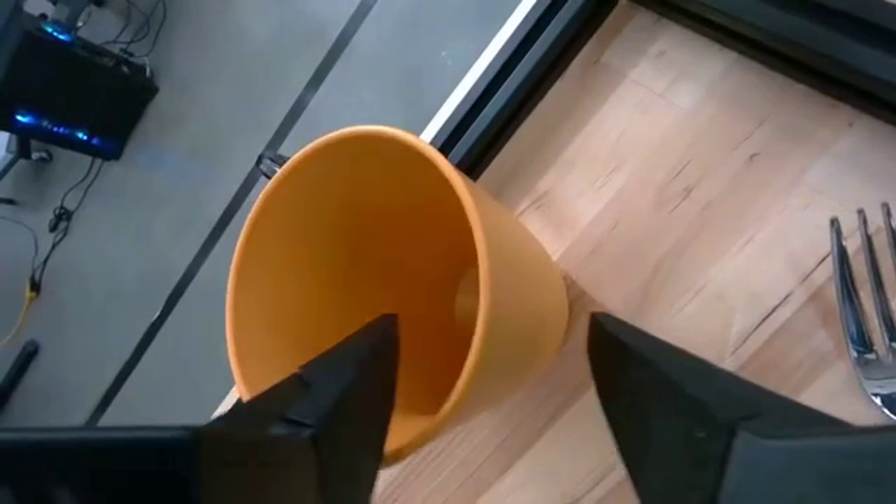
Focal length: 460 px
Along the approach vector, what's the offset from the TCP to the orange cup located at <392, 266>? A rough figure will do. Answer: approx. 5 centimetres
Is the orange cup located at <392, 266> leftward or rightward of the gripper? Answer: left
